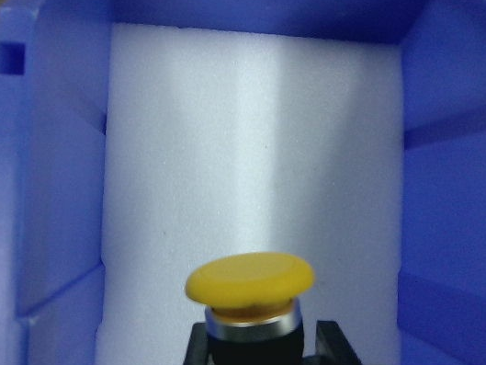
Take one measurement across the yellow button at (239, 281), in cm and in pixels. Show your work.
Actual size ≈ 4.5 cm
Endpoints: (186, 287), (313, 274)
Apparent size = √((313 - 186)² + (287 - 274)²) = 128 px
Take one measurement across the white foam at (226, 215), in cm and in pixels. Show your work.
Actual size ≈ 17.2 cm
Endpoints: (104, 210), (398, 224)
Apparent size = √((398 - 104)² + (224 - 210)²) = 294 px
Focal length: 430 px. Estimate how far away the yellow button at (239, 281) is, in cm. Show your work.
Depth = focal length · actual size / apparent size = 430 · 4.5 / 128 = 15.1 cm
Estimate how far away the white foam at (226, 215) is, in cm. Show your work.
Depth = focal length · actual size / apparent size = 430 · 17.2 / 294 = 25.2 cm
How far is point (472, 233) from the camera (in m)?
0.195
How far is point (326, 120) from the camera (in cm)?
25.5
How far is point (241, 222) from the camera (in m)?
0.249
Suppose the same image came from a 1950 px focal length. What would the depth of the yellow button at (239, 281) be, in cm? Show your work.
Depth = focal length · actual size / apparent size = 1950 · 4.5 / 128 = 68.6 cm
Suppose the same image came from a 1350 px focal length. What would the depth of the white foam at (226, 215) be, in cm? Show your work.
Depth = focal length · actual size / apparent size = 1350 · 17.2 / 294 = 79.0 cm
